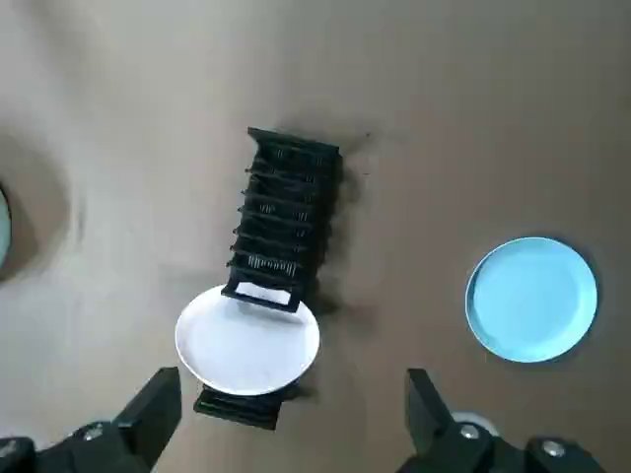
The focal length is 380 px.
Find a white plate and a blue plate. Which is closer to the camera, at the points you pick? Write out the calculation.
White plate: at (246, 349), depth ≈ 49.5 cm
Blue plate: at (530, 303), depth ≈ 56.1 cm
Depths: 49.5 < 56.1
Answer: white plate
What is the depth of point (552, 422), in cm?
57.9
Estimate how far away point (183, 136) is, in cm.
56.8
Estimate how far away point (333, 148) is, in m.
0.51
